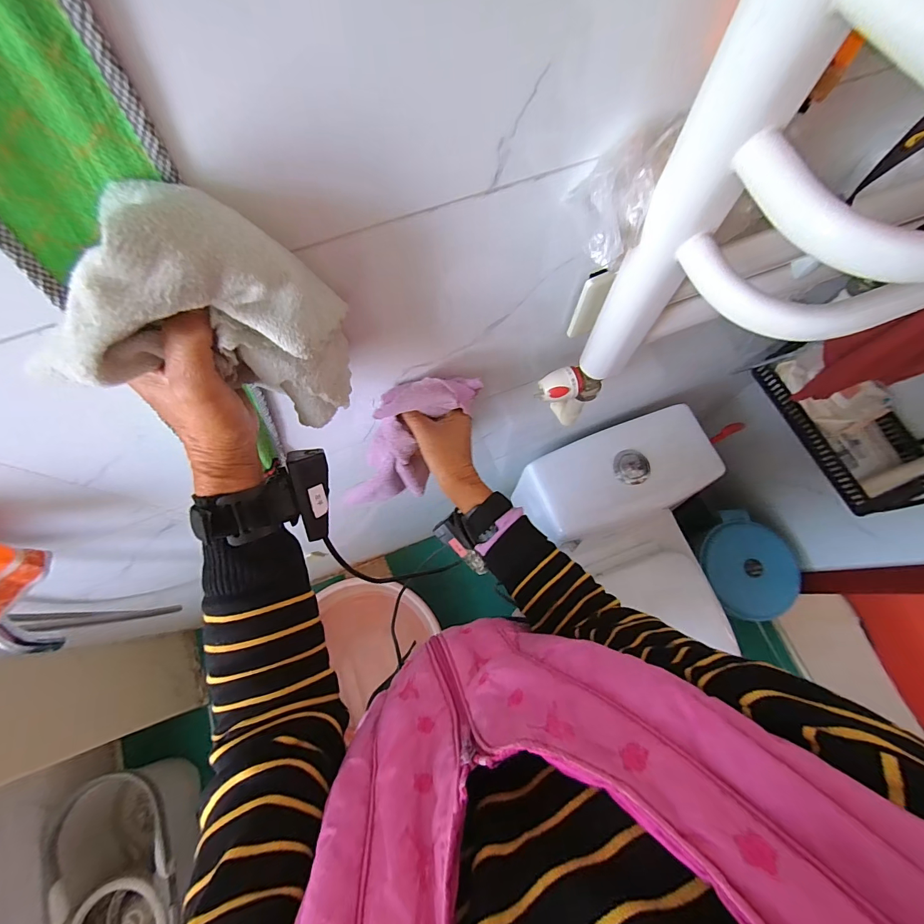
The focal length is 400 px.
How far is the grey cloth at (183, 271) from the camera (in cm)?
23.4
